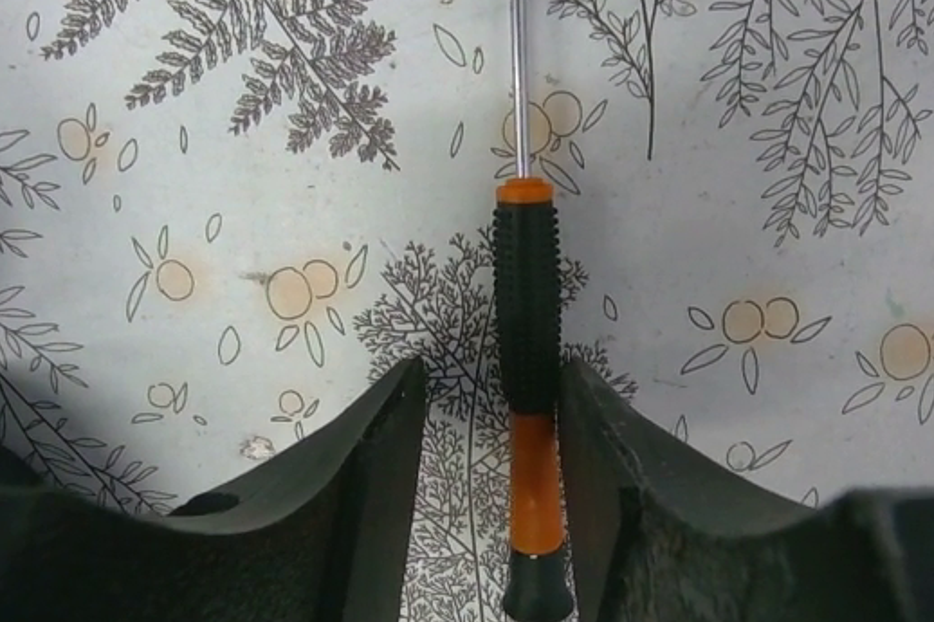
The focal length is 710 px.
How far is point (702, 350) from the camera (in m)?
0.151
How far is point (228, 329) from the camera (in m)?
0.150
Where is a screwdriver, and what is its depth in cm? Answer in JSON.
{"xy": [536, 599], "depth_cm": 15.1}
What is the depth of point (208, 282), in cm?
14.8
